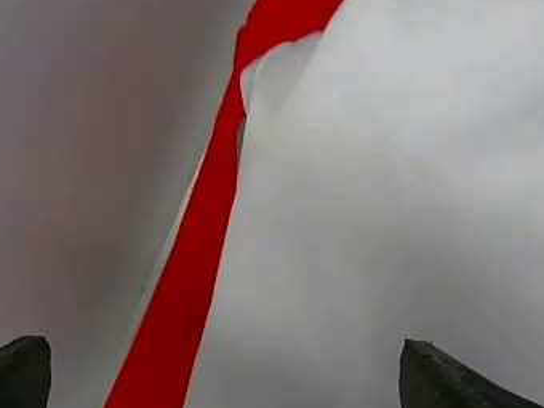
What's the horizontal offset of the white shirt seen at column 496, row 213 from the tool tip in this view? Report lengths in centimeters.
It comes to 8.1 centimeters to the right.

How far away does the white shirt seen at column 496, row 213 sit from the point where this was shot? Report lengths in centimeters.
It's about 19.0 centimeters away.

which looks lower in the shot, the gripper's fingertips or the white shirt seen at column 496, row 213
The gripper's fingertips are lower in the shot.

